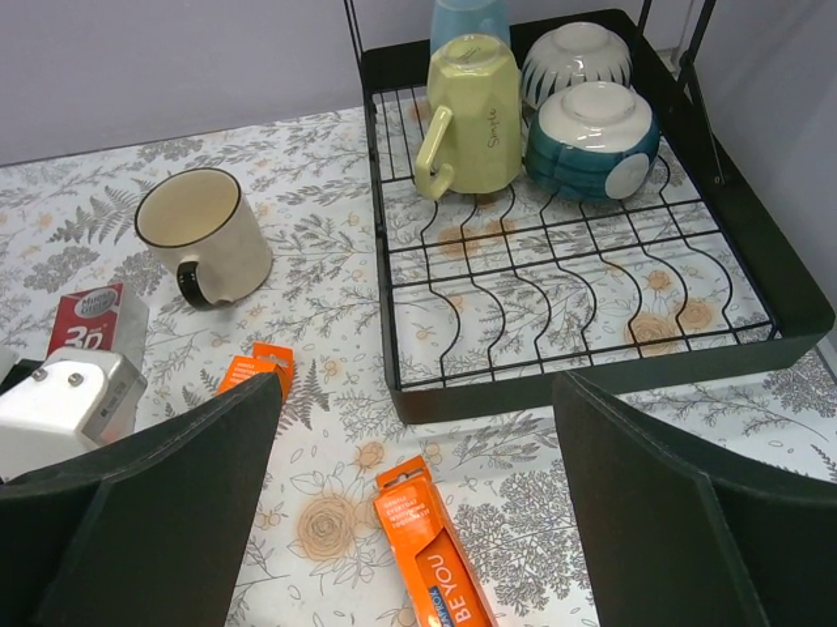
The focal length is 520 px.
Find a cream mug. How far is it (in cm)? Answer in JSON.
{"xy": [196, 222], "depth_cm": 44.6}
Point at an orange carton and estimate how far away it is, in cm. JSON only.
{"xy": [440, 578], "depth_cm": 30.2}
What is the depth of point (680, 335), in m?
0.39
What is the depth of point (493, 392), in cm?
32.0
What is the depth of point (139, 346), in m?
0.44
